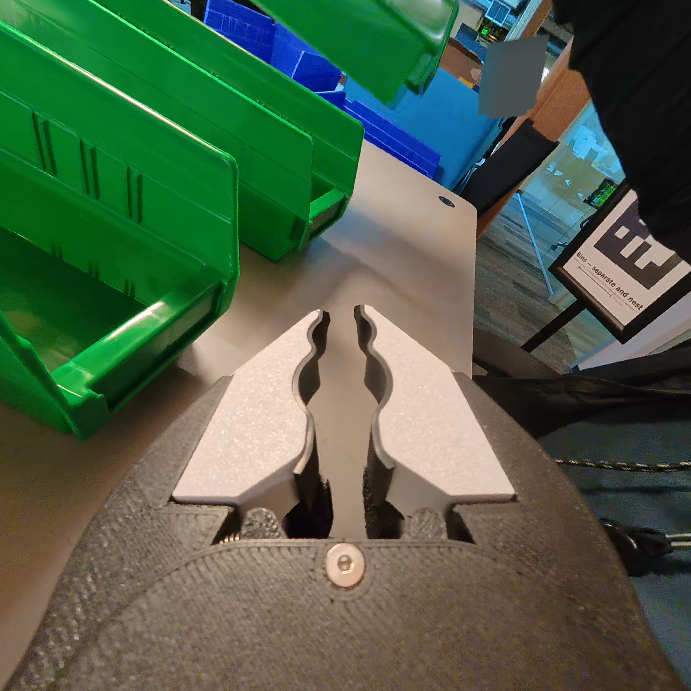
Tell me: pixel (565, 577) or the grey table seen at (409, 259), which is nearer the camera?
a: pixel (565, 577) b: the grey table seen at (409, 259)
a
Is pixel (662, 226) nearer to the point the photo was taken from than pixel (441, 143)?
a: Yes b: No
a
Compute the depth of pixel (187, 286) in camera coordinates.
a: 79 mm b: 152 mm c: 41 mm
b
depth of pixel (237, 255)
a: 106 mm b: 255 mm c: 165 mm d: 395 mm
c
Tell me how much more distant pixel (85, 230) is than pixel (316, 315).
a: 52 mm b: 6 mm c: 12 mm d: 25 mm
a
